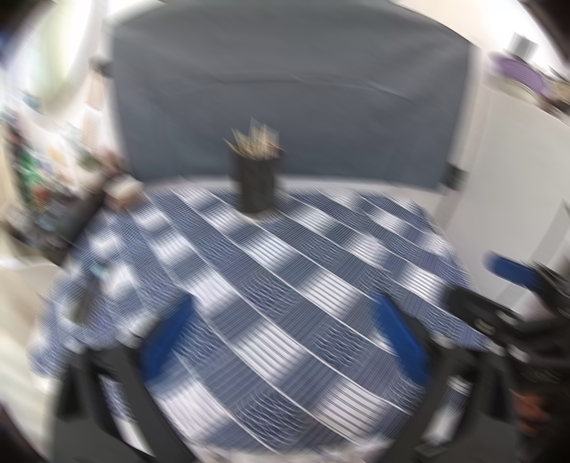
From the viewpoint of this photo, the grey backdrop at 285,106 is 20.3 inches away.
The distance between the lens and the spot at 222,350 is 11.0 inches.
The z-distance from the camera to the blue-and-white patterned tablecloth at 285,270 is 16.0 inches.
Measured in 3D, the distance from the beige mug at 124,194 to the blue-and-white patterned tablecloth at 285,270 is 18.9 inches.
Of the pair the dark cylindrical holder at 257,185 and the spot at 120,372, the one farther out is the dark cylindrical holder at 257,185.
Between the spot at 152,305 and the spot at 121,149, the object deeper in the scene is the spot at 121,149.
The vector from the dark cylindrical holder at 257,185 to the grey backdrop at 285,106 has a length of 9.9 inches.
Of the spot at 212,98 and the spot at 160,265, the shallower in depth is the spot at 160,265.
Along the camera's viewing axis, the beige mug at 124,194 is 19.0 inches out.
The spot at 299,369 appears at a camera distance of 10.4 inches.
